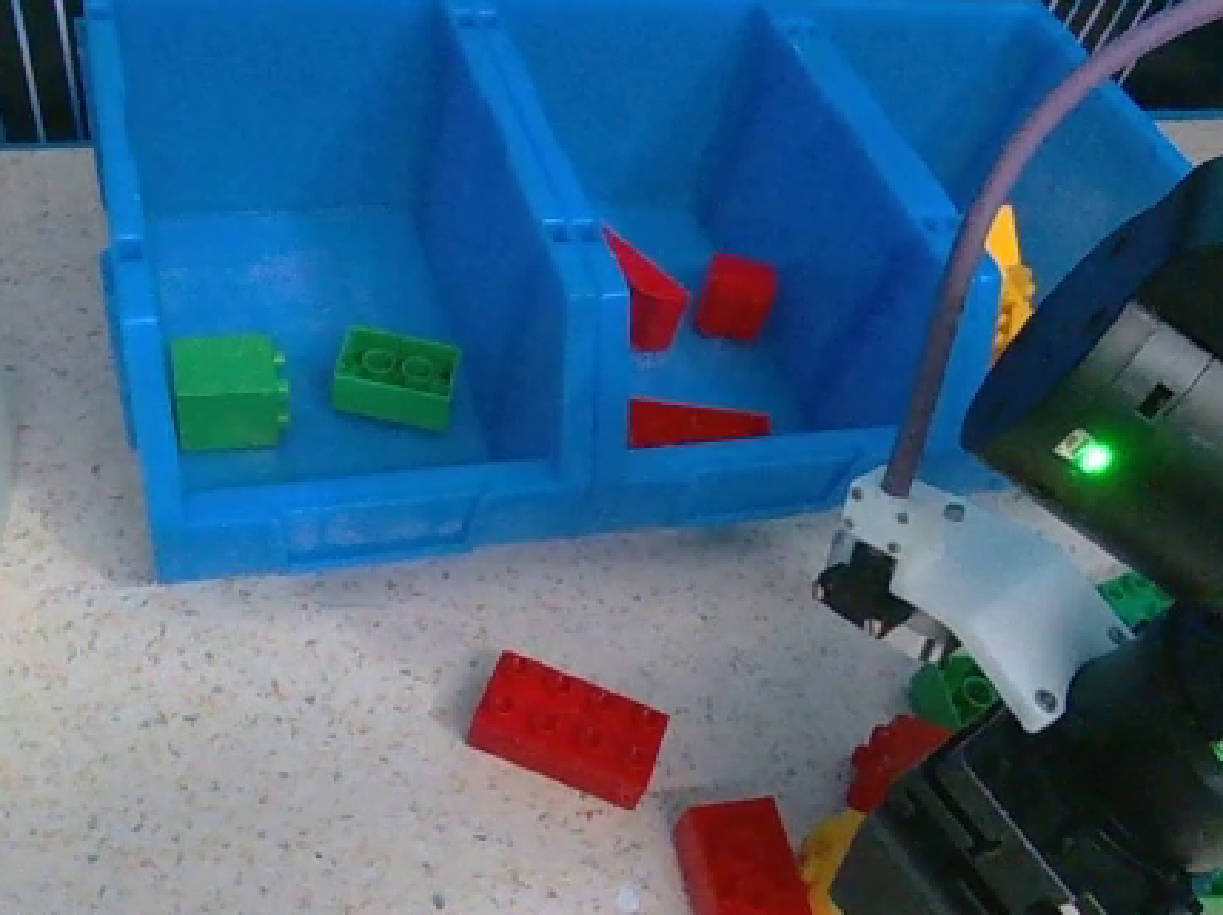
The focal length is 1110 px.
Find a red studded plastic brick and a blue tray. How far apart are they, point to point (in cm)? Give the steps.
Red studded plastic brick: at (548, 719), depth ≈ 38.1 cm
Blue tray: at (389, 149), depth ≈ 50.7 cm
Difference across the image ≈ 25.8 cm
Depth difference = 50.7 - 38.1 = 12.6 cm
Total distance = sqrt(difference across the image^2 + depth difference^2) = sqrt(25.8^2 + 12.6^2) = 28.7 cm
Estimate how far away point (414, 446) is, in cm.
46.2
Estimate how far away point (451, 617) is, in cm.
42.2
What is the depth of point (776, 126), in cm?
50.6
